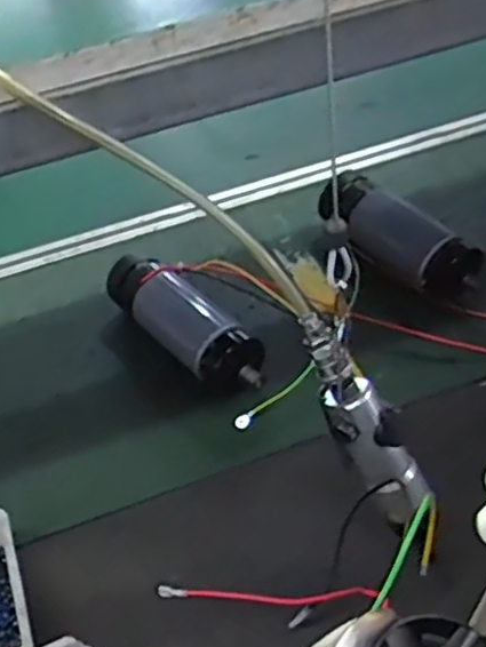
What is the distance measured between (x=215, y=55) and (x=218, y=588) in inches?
16.56

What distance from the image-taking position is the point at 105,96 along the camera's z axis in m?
0.42

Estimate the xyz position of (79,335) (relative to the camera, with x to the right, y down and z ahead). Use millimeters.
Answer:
(-198, 15, 883)

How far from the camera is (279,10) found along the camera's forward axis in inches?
17.59

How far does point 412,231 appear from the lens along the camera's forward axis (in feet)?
3.06

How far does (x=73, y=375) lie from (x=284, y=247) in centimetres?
32.7

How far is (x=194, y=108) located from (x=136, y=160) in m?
0.05

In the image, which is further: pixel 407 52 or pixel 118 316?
pixel 118 316

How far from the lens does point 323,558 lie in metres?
0.60

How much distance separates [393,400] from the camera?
78.9cm

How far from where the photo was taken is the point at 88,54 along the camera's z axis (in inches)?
16.20

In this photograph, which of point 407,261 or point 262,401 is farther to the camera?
point 407,261

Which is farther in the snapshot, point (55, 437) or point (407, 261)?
point (407, 261)

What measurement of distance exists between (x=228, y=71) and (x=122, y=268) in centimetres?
47.4

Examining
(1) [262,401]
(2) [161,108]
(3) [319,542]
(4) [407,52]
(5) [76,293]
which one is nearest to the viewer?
(2) [161,108]

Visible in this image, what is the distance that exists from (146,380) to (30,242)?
428 millimetres

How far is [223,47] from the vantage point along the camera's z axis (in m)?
0.43

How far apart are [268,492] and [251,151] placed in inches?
25.95

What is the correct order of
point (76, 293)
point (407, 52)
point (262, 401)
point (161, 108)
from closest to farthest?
1. point (161, 108)
2. point (407, 52)
3. point (262, 401)
4. point (76, 293)

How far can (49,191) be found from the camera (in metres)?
1.10

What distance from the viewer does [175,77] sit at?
43.6 centimetres

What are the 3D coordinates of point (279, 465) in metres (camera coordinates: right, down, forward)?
(0.031, 0.121, 0.627)

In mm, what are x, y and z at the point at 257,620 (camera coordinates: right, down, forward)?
(12, 245, 600)
